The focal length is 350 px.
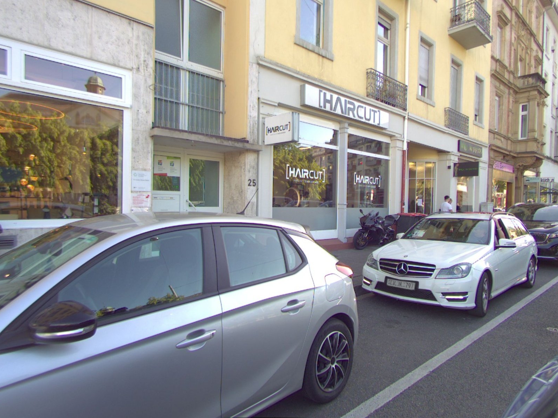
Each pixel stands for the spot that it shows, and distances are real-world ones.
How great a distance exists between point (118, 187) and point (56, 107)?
174cm

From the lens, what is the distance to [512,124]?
20796 millimetres

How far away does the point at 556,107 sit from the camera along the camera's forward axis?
29.3m

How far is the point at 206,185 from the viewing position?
888 centimetres

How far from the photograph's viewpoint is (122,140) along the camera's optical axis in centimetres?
580

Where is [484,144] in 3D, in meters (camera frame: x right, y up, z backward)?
(10.27, 3.11, -17.78)

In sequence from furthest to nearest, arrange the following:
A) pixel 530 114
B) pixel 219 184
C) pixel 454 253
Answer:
pixel 530 114 > pixel 219 184 > pixel 454 253

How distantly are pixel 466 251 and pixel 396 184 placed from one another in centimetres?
737

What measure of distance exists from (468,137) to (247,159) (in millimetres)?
13140

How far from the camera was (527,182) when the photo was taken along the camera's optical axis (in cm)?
2337

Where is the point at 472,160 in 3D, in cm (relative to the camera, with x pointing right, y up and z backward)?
(824, 199, -1518)

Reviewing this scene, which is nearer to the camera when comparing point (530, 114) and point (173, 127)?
point (173, 127)

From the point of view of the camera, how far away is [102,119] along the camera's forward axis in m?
7.38

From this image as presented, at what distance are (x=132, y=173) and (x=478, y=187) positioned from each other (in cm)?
1757

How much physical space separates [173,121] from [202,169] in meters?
1.93

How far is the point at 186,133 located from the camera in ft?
21.0

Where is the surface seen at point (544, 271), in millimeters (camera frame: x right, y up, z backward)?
(6139, -1401, -8291)

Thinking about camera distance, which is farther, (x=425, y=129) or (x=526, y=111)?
(x=526, y=111)

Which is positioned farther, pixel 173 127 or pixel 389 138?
pixel 389 138

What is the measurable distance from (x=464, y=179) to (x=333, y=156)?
12337 mm

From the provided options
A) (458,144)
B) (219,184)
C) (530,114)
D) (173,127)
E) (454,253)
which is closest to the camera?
(454,253)

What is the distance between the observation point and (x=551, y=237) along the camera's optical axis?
29.3ft

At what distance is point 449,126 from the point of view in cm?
1463
